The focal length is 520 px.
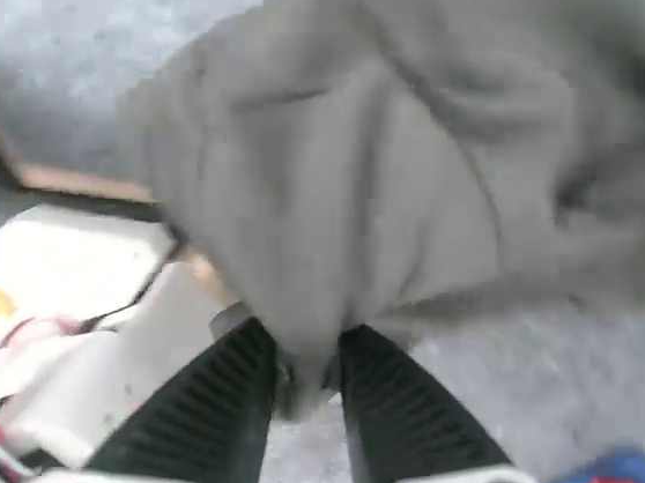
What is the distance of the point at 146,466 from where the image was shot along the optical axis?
0.082 meters

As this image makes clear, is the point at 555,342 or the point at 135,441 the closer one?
the point at 135,441

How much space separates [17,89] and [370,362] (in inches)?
6.06

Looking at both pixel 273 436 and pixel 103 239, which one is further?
pixel 273 436

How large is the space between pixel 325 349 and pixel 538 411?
141 mm

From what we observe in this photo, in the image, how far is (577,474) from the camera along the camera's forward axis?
0.243 meters

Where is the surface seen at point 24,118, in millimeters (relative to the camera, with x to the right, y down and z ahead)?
(-104, -43, 187)

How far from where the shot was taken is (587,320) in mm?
200

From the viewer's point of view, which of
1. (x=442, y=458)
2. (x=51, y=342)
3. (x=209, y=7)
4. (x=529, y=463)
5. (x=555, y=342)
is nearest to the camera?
(x=442, y=458)

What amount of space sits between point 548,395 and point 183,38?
20.0 cm

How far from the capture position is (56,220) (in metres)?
0.192

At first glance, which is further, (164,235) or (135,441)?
(164,235)

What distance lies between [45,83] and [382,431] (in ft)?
0.528

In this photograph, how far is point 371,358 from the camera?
4.57 inches

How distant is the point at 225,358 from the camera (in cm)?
11.2

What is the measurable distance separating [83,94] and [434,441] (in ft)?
0.523

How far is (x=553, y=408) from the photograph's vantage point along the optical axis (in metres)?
0.225

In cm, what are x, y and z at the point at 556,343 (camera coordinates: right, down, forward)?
(9.5, 4.2, 20.8)

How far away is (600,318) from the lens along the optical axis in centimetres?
19.8

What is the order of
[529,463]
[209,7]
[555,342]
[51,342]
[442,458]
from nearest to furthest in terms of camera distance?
[442,458], [209,7], [51,342], [555,342], [529,463]

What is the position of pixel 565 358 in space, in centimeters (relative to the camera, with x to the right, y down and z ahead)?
(10.0, 4.8, 21.1)

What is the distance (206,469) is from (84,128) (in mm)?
143

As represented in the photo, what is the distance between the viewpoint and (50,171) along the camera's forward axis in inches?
7.74
